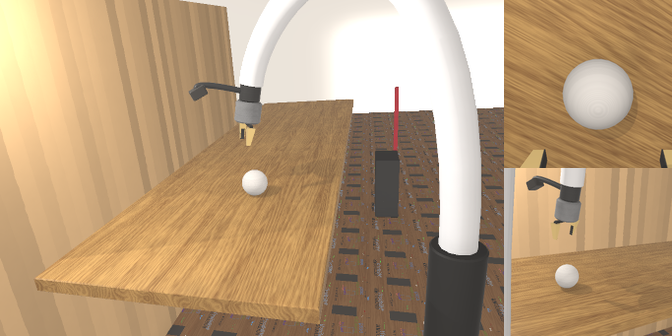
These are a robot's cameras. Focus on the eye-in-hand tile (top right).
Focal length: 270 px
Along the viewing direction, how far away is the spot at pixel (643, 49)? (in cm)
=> 27.3 centimetres
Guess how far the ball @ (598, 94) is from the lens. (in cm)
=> 22.4 centimetres
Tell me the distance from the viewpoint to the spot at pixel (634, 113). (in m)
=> 0.301 metres
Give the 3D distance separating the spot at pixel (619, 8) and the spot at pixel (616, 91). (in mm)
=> 85 millimetres
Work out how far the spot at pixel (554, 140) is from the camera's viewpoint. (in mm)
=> 318 millimetres
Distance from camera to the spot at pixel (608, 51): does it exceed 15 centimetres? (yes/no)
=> Yes
